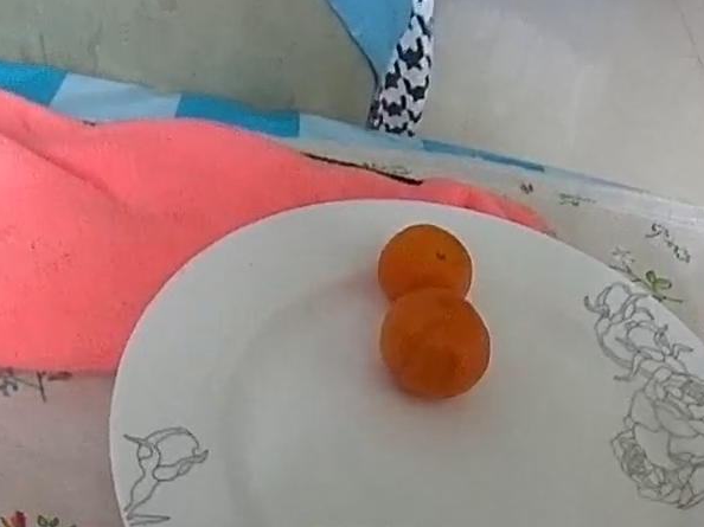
### A person stands in front of the camera, facing it. Which of their hands, right or left, is farther from the white plate @ (602, 454)? Return JSON.
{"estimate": "right"}

### If the camera pans left, does the white plate @ (602, 454) leave the frame earlier or later than whatever is at the centre right now? Return JSON.
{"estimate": "earlier"}

